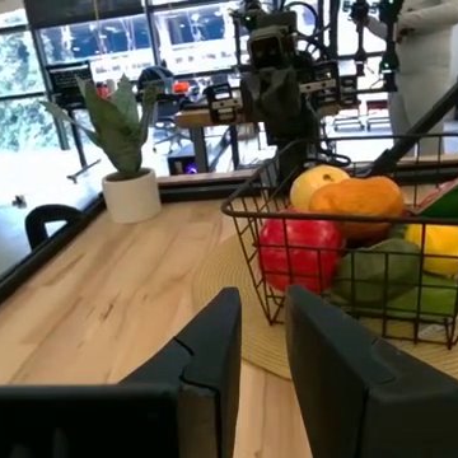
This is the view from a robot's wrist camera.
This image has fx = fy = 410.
would 0.1 m of forward travel leave the gripper short of the watermelon slice
Answer: yes
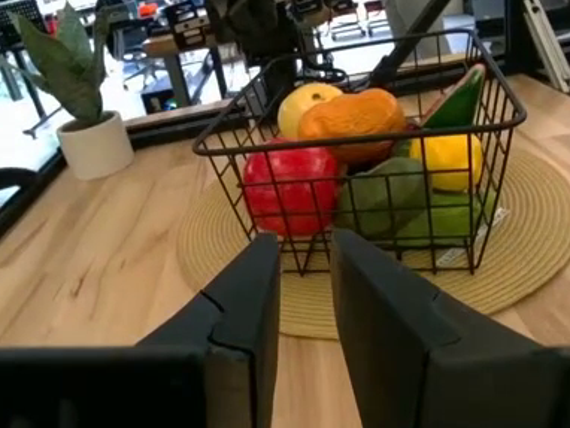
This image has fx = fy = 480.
would 0.5 m of forward travel leave the gripper short of the green avocado at pixel (375,216)
Answer: no
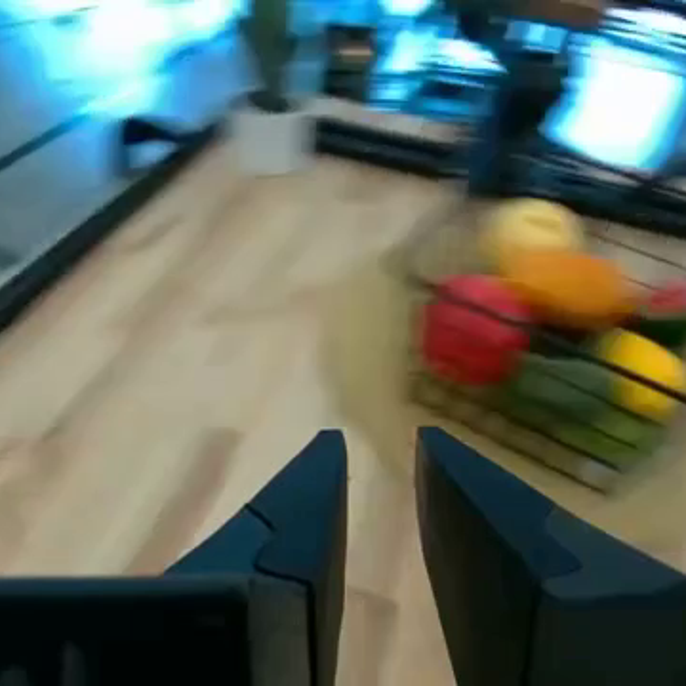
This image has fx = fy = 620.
would 0.2 m of forward travel leave the gripper short of the lemon at pixel (635,353)
Answer: yes
